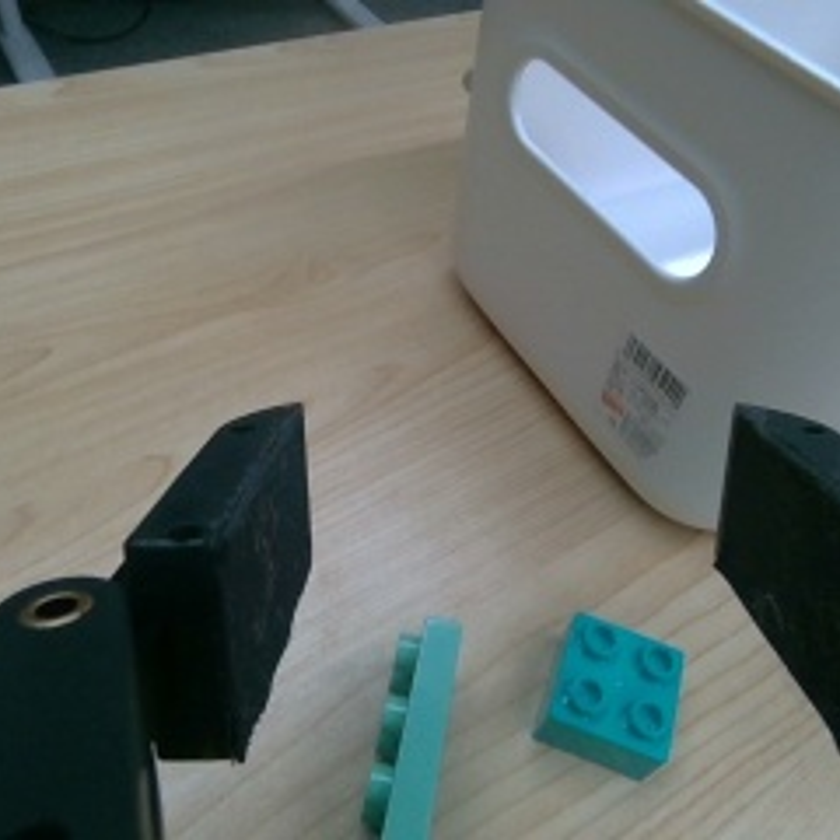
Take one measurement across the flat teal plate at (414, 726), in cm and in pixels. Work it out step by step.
Physical span ≈ 1.5 cm
Edge pixels: (382, 723), (445, 733)
Apparent span = √((445 - 382)² + (733 - 723)²) = 64 px
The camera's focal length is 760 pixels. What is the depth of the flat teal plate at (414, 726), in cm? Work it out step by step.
Depth = focal length × physical span / apparent span = 760 × 1.5 / 64 = 17.8 cm
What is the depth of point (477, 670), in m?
0.216
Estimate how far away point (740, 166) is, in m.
0.165
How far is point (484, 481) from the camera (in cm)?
25.7
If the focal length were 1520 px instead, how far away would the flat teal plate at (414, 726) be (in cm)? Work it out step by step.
Depth = focal length × physical span / apparent span = 1520 × 1.5 / 64 = 35.6 cm
